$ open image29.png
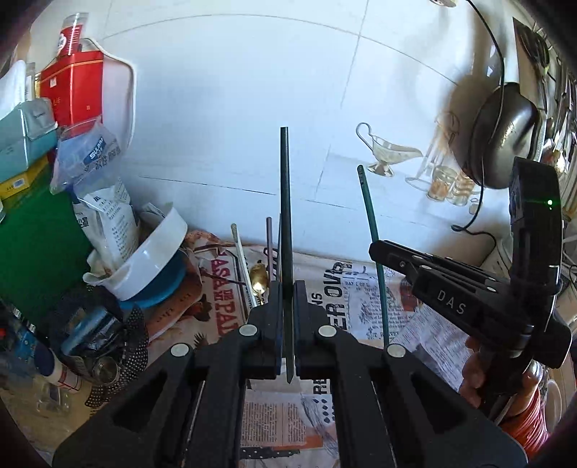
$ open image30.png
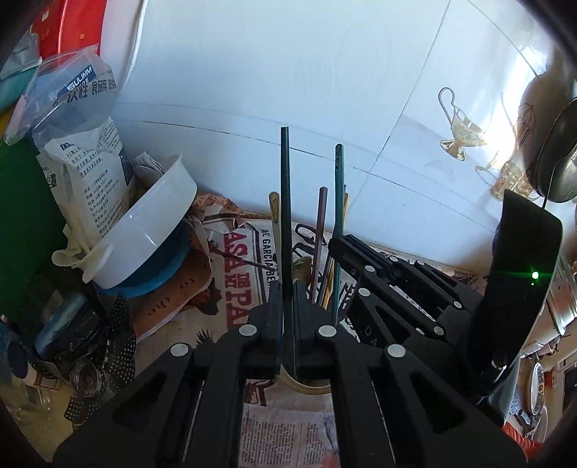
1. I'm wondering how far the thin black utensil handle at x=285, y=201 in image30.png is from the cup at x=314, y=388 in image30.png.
I'd say 0.167 m.
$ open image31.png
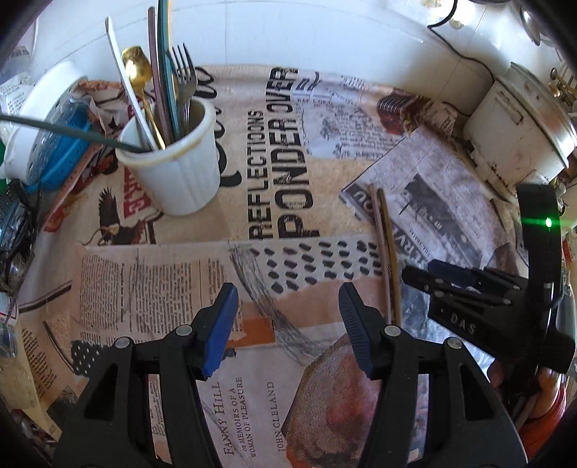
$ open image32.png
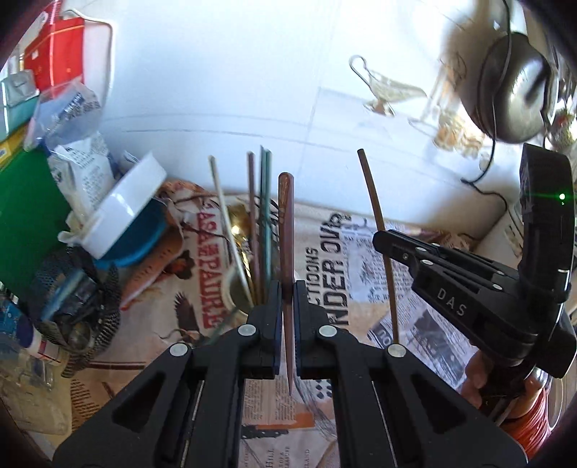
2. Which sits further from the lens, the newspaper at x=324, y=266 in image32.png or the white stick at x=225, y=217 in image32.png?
The newspaper is more distant.
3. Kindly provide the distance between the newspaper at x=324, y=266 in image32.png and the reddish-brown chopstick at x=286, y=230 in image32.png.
Somewhere around 0.273 m.
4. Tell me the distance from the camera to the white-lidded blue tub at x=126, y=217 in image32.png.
That's 0.217 m.
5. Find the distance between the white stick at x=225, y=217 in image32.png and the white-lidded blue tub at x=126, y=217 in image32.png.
roughly 0.131 m
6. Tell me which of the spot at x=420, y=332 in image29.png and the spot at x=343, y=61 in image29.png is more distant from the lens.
The spot at x=420, y=332 in image29.png is the more distant one.
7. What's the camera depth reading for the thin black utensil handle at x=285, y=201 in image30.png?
Looks like 0.140 m.
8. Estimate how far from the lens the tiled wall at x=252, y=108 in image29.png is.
It's roughly 0.287 m from the lens.
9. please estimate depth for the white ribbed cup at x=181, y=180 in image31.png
Approximately 0.165 m.
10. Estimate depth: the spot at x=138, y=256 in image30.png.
Depth: 0.165 m.
